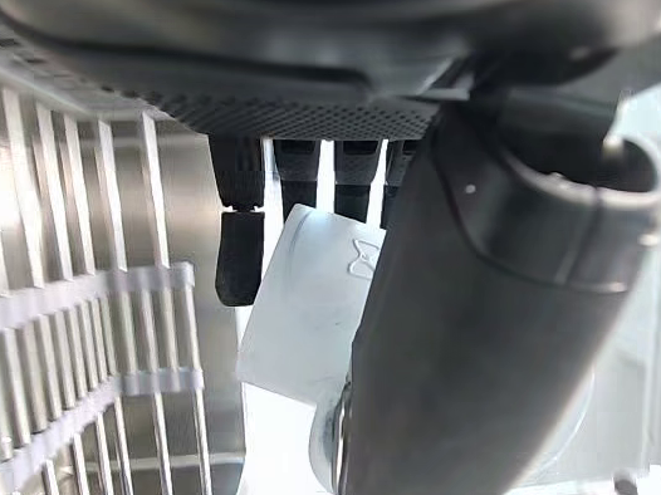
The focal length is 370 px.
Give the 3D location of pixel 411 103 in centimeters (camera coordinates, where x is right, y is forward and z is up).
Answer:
(1.3, 6.2, 2.4)

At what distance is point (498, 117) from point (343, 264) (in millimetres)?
80

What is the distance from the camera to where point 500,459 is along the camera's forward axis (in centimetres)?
6.0

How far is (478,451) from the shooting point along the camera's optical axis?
0.060 meters

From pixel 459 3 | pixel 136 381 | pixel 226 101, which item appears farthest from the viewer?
pixel 136 381

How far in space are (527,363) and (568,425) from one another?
0.072 metres

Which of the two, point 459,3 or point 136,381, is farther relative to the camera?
point 136,381

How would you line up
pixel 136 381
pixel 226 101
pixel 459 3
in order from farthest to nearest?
pixel 136 381 → pixel 226 101 → pixel 459 3

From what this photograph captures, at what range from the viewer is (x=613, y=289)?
48 mm

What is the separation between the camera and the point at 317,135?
0.082 m

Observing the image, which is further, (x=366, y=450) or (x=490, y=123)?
(x=366, y=450)

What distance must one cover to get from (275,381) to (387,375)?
0.054 meters

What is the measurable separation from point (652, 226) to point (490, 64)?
29mm

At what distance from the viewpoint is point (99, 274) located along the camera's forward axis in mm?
289

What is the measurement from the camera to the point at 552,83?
0.047 meters

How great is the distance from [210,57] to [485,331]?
0.051 meters

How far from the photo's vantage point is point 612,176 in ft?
0.160

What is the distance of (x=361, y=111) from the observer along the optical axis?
69mm

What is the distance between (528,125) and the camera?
4.8 centimetres

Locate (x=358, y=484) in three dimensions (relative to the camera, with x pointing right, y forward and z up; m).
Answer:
(0.006, 0.073, -0.046)

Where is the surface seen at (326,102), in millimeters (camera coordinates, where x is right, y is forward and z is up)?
(-1, 60, 23)
